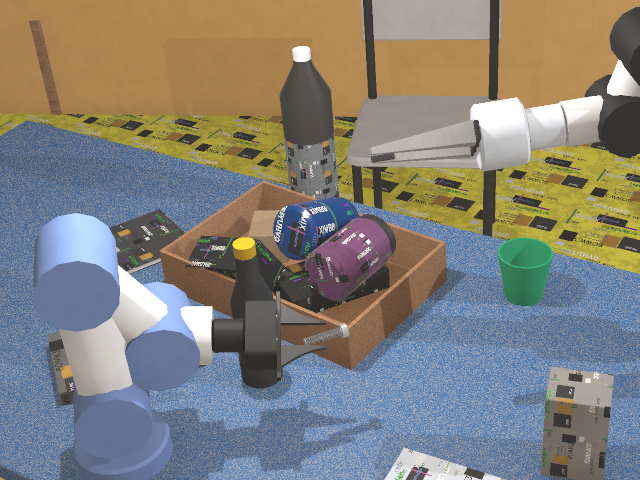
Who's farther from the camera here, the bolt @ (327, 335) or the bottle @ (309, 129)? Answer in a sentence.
The bottle is the more distant one.

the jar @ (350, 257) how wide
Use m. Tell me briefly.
Maybe 0.08 metres.

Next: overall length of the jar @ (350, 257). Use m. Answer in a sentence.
I make the jar @ (350, 257) about 0.15 metres.

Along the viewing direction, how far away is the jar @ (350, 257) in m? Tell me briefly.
Depth: 1.53 metres.

